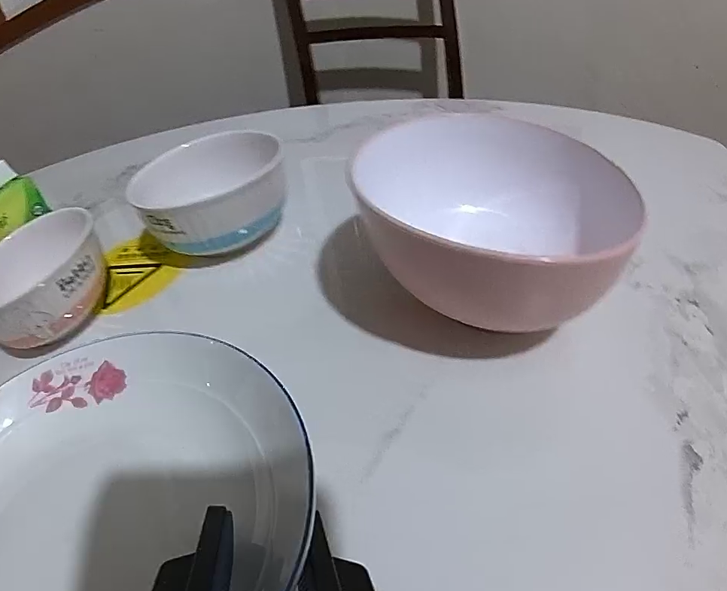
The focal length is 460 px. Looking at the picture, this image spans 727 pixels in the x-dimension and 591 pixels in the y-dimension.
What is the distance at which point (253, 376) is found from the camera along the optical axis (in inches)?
5.47

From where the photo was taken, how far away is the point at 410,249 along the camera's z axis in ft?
0.617

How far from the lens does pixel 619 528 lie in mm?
161

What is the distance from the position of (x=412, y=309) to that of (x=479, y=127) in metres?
0.123

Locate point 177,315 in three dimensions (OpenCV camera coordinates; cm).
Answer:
(-11.8, 1.0, 27.8)

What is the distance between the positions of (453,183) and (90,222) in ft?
0.769

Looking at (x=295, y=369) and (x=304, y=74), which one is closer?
(x=295, y=369)

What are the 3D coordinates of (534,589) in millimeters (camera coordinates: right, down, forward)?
(74, 108, 147)

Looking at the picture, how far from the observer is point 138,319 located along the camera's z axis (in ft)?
0.918

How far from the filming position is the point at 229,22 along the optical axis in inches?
36.94

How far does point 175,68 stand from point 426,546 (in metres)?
1.174

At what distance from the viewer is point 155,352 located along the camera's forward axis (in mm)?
160

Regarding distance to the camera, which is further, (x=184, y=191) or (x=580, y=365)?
(x=184, y=191)

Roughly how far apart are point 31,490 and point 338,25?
110.4 centimetres

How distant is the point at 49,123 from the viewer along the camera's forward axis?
1026mm

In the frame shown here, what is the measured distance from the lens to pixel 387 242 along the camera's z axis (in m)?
0.200

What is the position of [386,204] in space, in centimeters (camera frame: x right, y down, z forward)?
(1.4, -5.0, 24.9)

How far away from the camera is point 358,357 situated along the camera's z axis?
0.789 feet

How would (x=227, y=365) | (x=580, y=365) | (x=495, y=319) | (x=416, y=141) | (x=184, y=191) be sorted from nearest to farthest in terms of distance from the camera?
(x=227, y=365) → (x=495, y=319) → (x=580, y=365) → (x=416, y=141) → (x=184, y=191)

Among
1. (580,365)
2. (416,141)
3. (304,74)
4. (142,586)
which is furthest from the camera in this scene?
(304,74)

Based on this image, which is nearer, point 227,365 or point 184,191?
point 227,365

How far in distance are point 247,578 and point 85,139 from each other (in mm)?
1329

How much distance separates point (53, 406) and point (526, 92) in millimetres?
1205
